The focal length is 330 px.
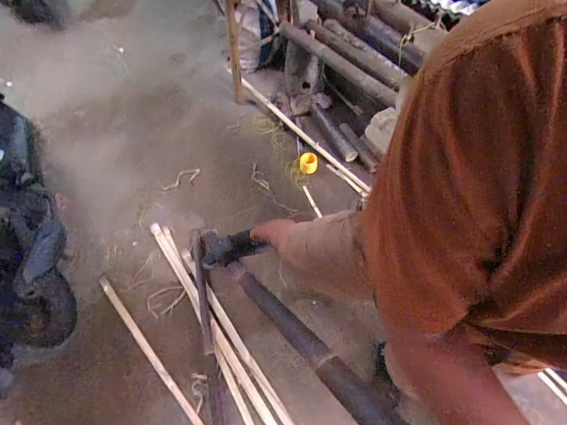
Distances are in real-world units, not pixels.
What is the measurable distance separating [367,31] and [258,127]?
1.239 m

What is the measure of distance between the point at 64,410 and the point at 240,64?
81.55 inches

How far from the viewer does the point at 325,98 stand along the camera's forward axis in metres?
2.232

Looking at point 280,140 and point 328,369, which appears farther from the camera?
point 280,140

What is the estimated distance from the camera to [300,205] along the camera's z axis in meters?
1.800

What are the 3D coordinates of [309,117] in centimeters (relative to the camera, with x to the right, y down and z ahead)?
(18.8, -66.9, 226.6)

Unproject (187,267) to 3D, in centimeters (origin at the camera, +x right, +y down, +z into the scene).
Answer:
(-44.2, 25.1, 158.8)

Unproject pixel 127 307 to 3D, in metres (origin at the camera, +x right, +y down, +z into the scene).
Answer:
(-0.658, 0.402, 1.478)

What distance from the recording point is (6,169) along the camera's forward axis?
1414mm

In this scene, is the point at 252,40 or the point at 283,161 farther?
the point at 252,40

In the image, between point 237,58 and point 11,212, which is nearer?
point 11,212

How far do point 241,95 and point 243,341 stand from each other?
156.4cm

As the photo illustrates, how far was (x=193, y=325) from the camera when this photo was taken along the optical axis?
4.895ft

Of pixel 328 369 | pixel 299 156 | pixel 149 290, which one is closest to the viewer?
pixel 328 369

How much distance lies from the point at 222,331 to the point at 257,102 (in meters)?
1.519

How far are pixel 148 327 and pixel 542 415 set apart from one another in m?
1.599

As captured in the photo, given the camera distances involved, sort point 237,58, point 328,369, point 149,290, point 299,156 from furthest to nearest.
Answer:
point 237,58, point 299,156, point 149,290, point 328,369

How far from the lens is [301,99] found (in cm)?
222.7

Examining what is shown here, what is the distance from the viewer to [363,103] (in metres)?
2.157

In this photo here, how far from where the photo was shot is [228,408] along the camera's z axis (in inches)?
50.62

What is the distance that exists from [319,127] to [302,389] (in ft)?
5.451

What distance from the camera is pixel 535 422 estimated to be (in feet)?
3.971

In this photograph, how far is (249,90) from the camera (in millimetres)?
2242
